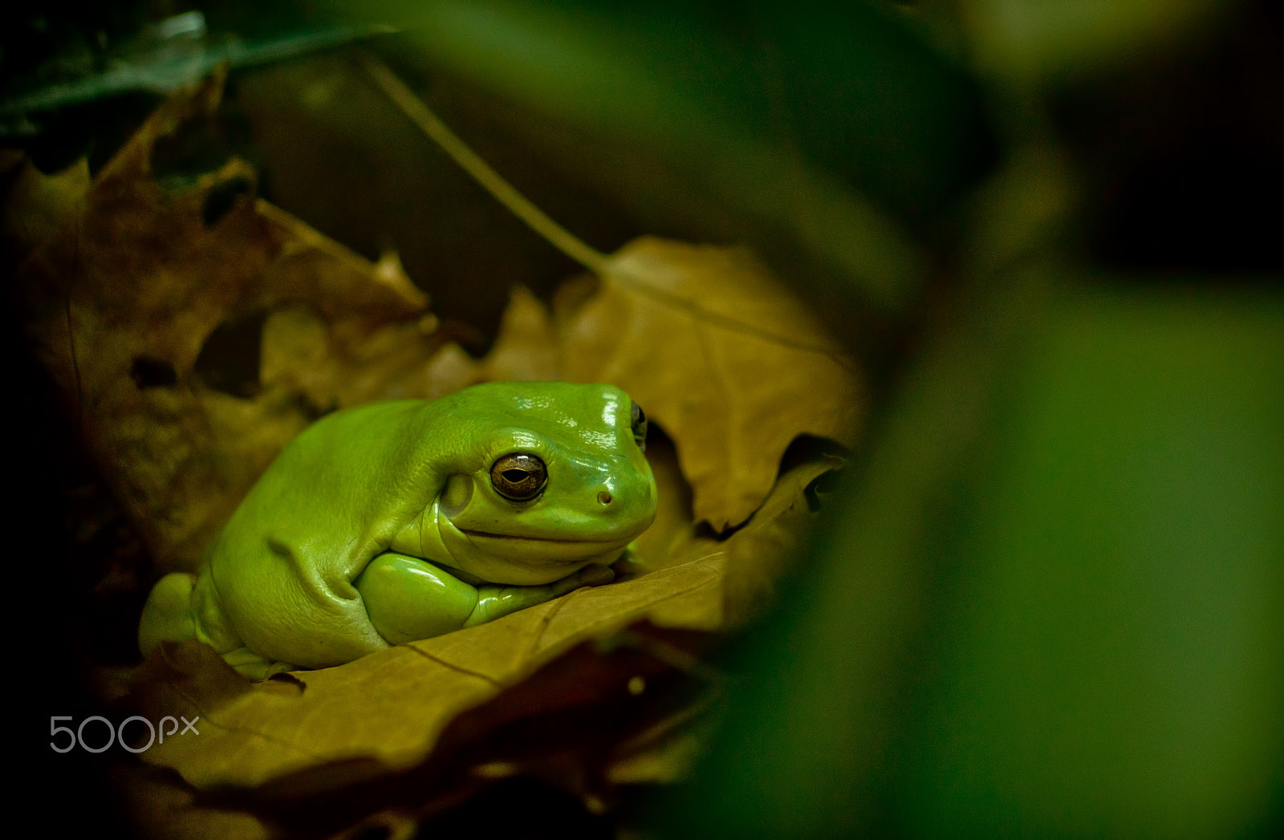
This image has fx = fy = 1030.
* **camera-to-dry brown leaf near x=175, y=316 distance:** 6 inches
